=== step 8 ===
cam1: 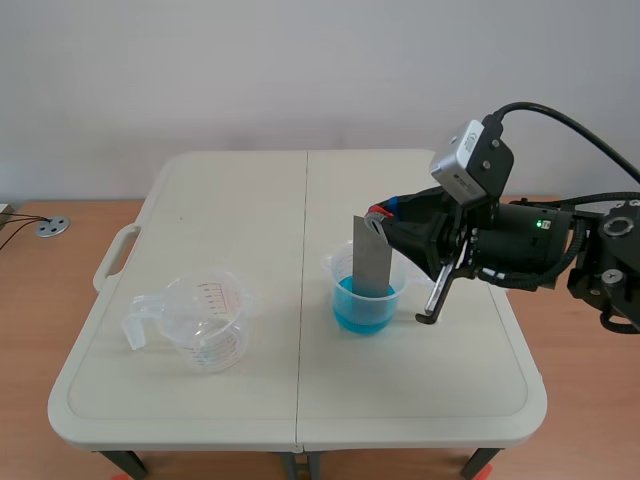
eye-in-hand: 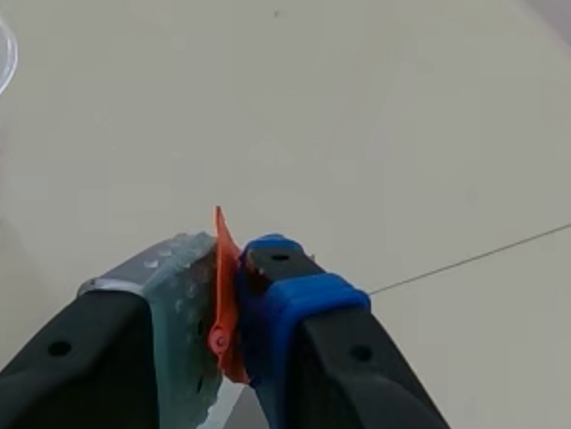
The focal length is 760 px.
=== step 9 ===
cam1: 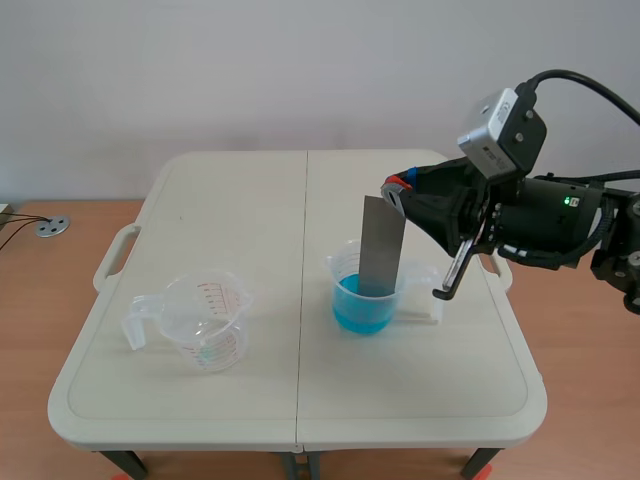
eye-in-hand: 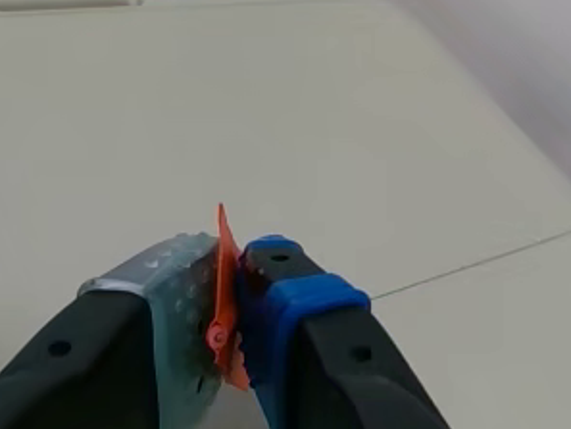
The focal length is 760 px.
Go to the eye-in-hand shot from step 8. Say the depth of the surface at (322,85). The camera is 426 millimetres from the surface at (322,85).
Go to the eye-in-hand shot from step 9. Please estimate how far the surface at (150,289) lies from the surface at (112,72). My estimate is 362 millimetres.
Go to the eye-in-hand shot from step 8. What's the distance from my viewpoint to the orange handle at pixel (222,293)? It's 125 millimetres away.
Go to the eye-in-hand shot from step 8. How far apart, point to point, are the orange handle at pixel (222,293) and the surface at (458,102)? ~347 millimetres
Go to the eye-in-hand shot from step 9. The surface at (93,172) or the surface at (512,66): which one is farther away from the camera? The more distant is the surface at (512,66).
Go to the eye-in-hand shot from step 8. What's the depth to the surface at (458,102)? Estimated at 443 millimetres.
